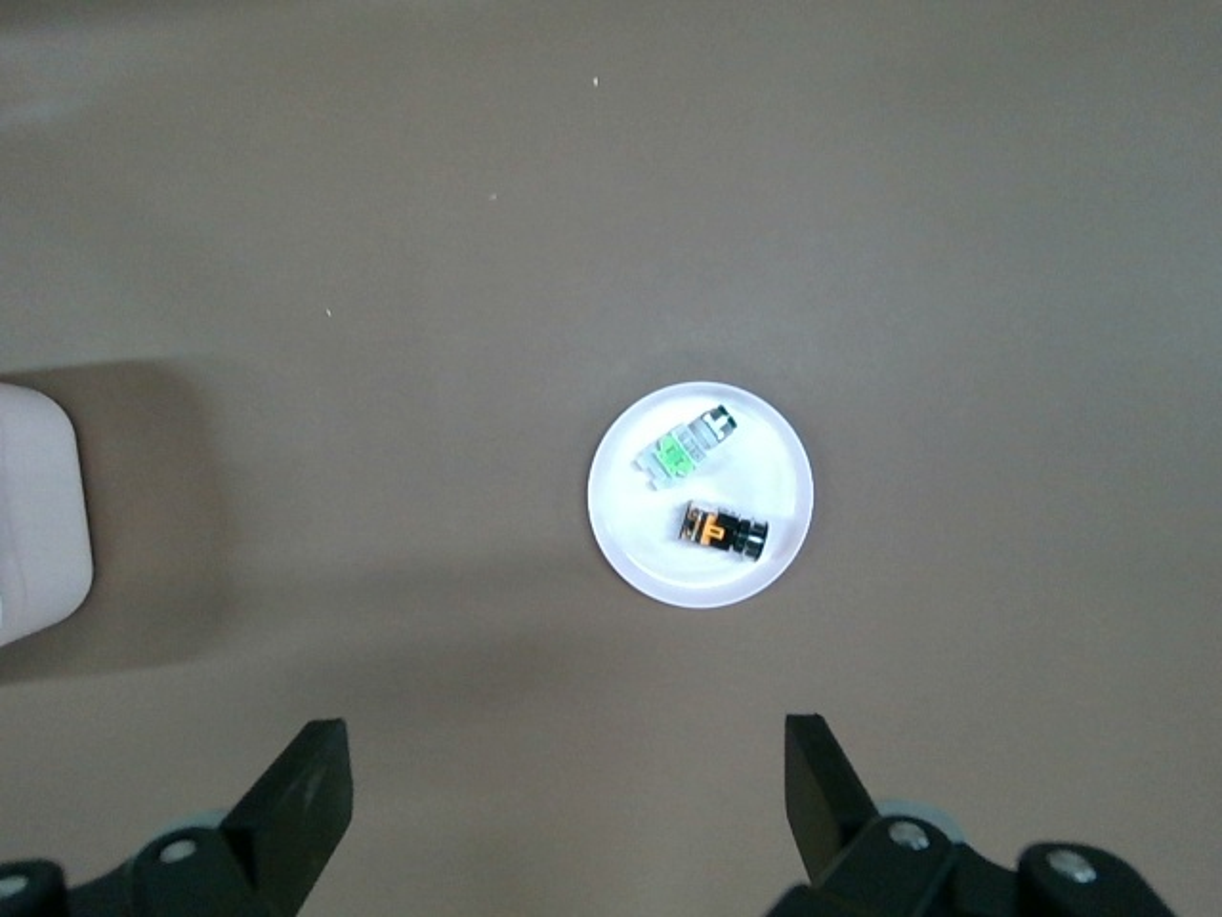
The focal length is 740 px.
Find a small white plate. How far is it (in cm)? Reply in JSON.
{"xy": [640, 526], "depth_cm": 61.7}
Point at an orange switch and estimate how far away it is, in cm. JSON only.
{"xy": [720, 530], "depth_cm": 58.3}
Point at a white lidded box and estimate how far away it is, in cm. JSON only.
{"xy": [39, 507], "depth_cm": 54.4}
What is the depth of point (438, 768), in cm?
62.2
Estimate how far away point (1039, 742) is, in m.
0.62
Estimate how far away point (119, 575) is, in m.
0.62
